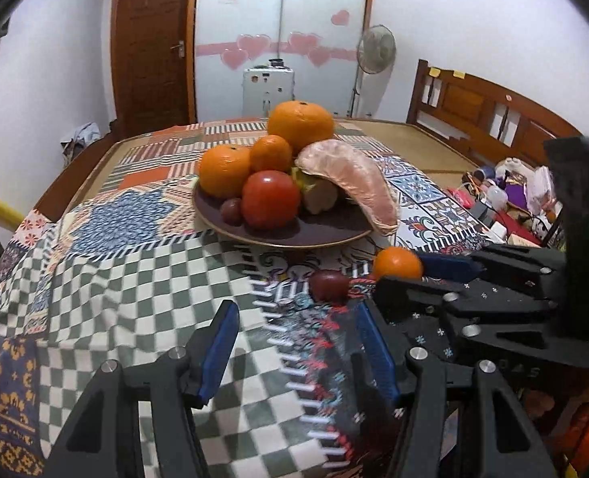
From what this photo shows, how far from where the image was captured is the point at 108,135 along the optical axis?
88.3 centimetres

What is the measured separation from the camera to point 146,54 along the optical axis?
1.63m

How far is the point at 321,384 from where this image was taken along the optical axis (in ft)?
0.39

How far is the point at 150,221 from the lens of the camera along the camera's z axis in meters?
0.23

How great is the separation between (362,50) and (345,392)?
6.286 feet

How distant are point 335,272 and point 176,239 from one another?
144 millimetres

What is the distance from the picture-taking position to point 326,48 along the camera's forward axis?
1.69 meters

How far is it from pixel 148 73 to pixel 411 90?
244.3 cm

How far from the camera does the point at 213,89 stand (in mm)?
1709

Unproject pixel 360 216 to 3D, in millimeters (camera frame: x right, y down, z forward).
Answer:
(60, -20, 218)

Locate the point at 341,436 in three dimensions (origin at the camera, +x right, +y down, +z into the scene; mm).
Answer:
(23, 100, 94)

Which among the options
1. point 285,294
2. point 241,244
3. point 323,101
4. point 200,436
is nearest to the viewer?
point 200,436

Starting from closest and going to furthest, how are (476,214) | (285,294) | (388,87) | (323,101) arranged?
(285,294) → (476,214) → (388,87) → (323,101)

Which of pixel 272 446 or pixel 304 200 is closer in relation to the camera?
pixel 272 446

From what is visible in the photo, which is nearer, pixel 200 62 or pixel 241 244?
pixel 241 244

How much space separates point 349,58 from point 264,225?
2.36 m

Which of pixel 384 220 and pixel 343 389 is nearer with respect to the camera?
pixel 343 389

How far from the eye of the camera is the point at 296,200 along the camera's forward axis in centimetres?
19.3

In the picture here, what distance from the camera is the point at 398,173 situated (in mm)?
338

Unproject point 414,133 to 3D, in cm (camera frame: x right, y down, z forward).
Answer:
(74.9, -66.5, 132.6)

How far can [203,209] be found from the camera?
0.20 meters

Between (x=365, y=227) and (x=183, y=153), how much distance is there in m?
0.86

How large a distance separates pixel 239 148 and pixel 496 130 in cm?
143.3
